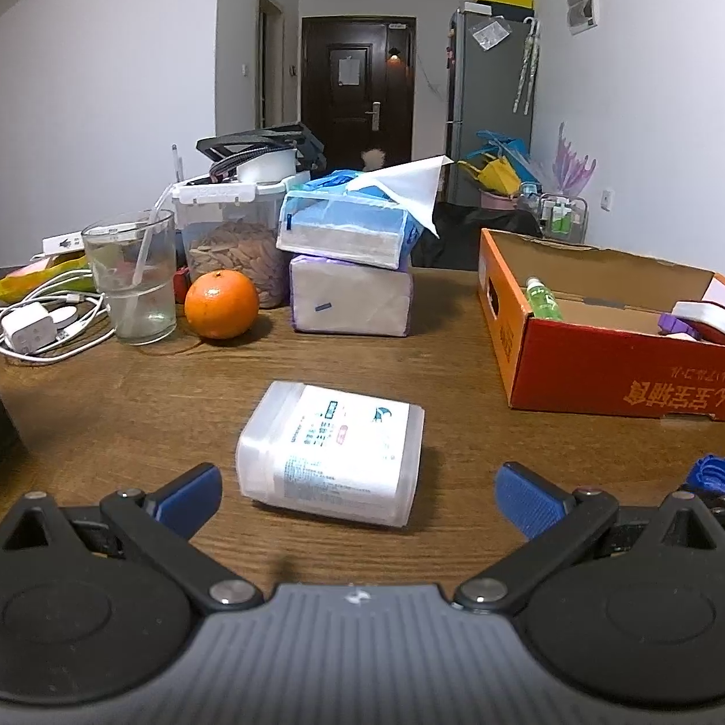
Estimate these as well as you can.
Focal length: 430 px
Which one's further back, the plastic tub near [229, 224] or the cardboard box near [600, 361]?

plastic tub

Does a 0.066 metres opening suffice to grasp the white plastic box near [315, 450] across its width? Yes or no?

No.

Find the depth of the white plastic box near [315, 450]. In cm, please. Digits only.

19.0

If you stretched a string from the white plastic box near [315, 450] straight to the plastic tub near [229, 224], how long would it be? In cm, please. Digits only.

26.4

